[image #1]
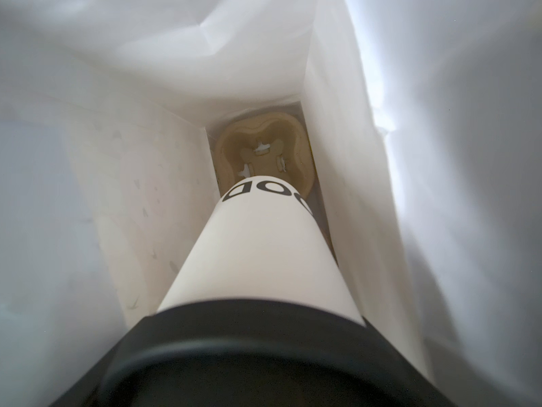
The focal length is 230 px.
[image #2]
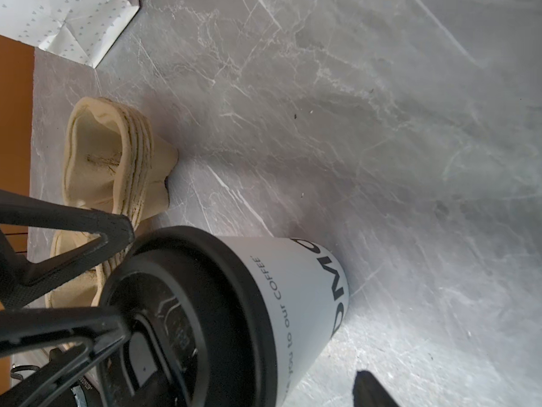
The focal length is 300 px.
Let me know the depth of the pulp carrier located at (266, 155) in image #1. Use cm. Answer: Approx. 27.2 cm.
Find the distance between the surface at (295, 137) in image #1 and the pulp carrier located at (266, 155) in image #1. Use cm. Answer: Approx. 5.0 cm.
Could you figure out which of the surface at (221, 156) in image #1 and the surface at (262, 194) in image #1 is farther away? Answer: The surface at (221, 156) in image #1.
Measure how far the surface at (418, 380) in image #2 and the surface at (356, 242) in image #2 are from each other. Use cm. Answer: Approx. 7.8 cm.
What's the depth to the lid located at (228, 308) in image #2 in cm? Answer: Approx. 9.7 cm.
